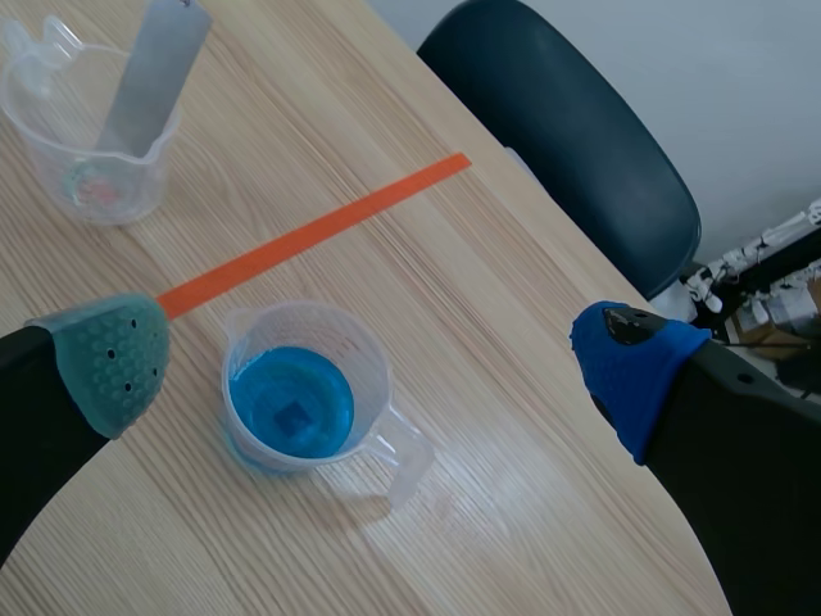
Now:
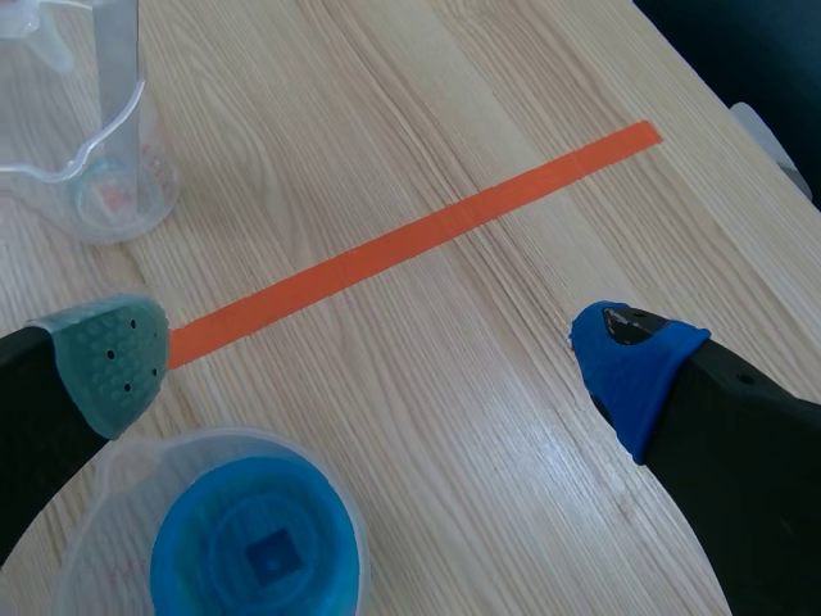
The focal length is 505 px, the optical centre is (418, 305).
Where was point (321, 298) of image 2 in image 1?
[282, 260]
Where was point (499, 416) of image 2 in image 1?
[411, 326]
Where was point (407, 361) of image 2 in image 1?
[348, 297]
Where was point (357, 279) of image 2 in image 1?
[304, 248]
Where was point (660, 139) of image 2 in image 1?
[470, 163]
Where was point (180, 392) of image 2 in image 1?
[194, 326]
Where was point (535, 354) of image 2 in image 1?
[424, 290]
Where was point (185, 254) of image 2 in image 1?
[174, 234]
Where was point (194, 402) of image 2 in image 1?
[207, 333]
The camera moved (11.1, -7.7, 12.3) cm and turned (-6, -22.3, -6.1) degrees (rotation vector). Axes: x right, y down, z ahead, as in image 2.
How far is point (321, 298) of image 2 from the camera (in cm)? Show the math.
Same point in image 1: (282, 260)
Lens distortion: small
Corrected for the turn = (282, 260) rotated by (6, 22.3, 6.1) degrees = (490, 204)
Shift in x = 490 - 321 = 169 px
Pixels from centre = 490 - 418 = 72 px
Depth = (focal length × move right - pixels from centre × move ahead) / shift = (505 × 11.1 - 72 × 12.3) / 169 = (5605.5 - 885.6) / 169 = 4719.9 / 169 = 27.9 cm
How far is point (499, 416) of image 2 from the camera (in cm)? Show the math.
Same point in image 1: (411, 326)
Lens distortion: small
Corrected for the turn = (411, 326) rotated by (6, 22.3, 6.1) degrees = (617, 282)
Shift in y = 282 - 416 = -134 px
Pixels from centre = 282 - 305 = -23 px
Depth = (focal length × move down - pixels from centre × move ahead) / shift = (505 × (-7.7) - (-23) × 12.3) / (-134) = (-3888.5 - (-282.9)) / (-134) = -3605.6 / (-134) = 26.9 cm
